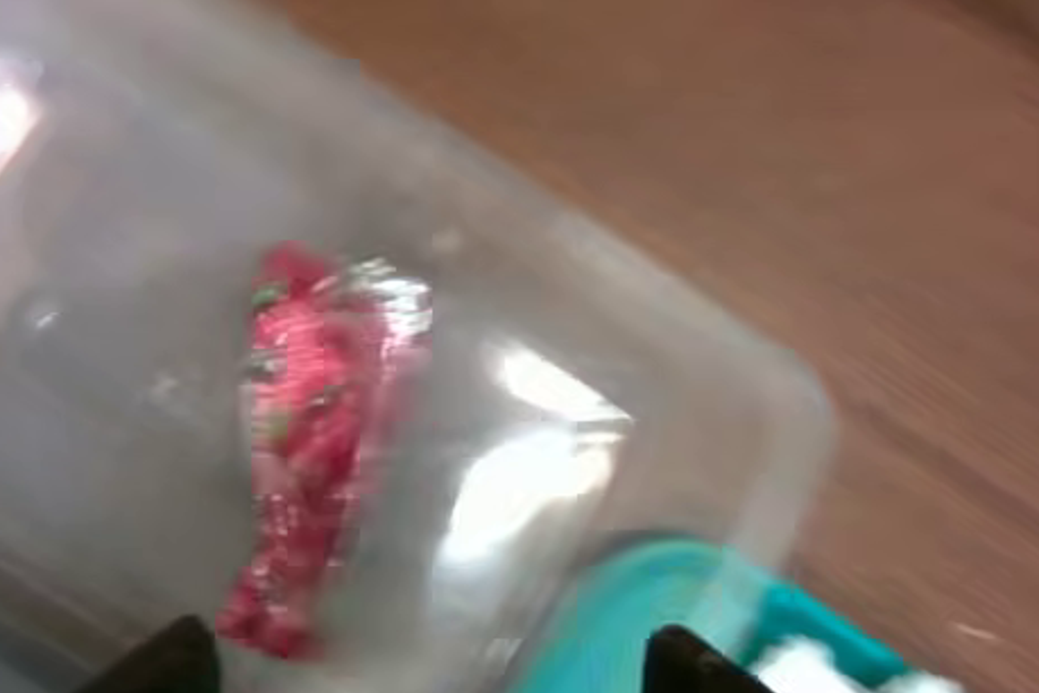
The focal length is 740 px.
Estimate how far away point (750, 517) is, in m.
0.277
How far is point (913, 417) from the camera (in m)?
0.284
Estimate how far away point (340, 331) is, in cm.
24.8
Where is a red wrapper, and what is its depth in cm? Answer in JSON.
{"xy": [338, 315], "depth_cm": 25.0}
